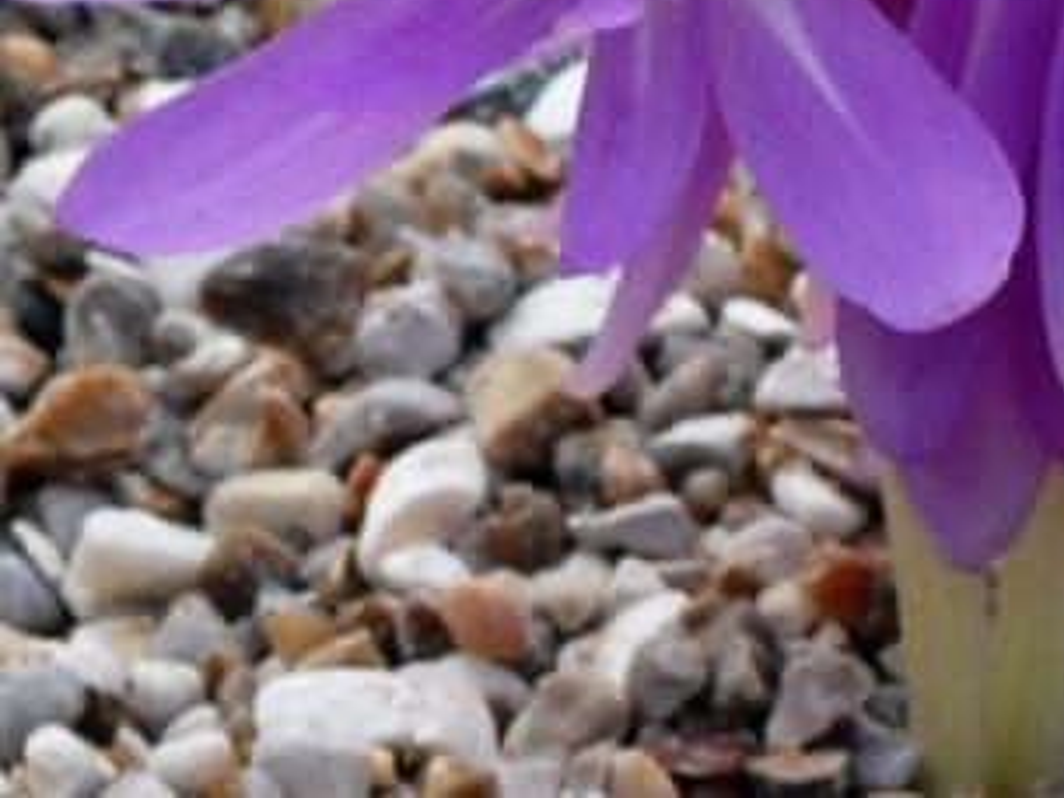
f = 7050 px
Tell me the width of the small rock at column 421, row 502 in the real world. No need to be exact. ~1 cm
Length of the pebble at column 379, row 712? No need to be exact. ~2 cm
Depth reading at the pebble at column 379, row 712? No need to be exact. ~67 cm
